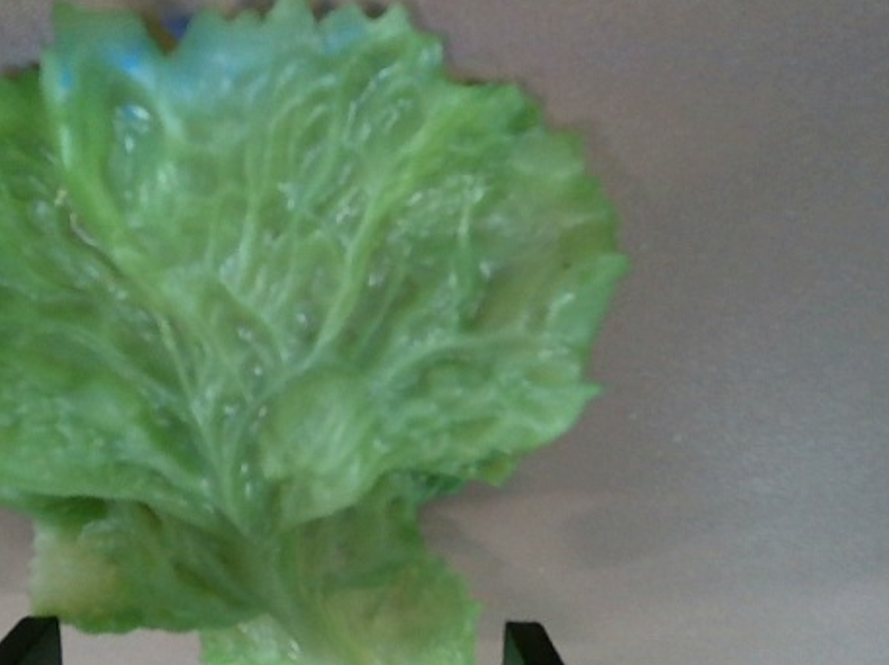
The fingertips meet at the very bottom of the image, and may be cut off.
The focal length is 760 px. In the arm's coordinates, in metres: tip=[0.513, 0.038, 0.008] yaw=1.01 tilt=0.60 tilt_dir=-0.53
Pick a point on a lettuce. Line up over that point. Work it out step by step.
Lettuce: pixel (253, 284)
Spot straight below the gripper: (291, 586)
Offset right in the picture ≈ 0.000 m
Offset up in the picture ≈ 0.096 m
Picture right, in the arm's axes = (cos(yaw), sin(yaw)) = (cos(1.01), sin(1.01)) = (0.532, 0.847)
Picture up, in the arm's axes = (-sin(yaw), cos(yaw)) = (-0.847, 0.532)
Move = offset right × picture right + offset up × picture up = 0.000 × (0.532, 0.847) + 0.096 × (-0.847, 0.532) = (-0.081, 0.051) m
New position = tip + move = (0.513, 0.038) + (-0.081, 0.051) = (0.432, 0.089) m
Distance to move = √((-0.081)² + 0.051²) = 0.096 m
Lined up before the move (within 0.02 m)? 0.096 ≥ 0.02, so no
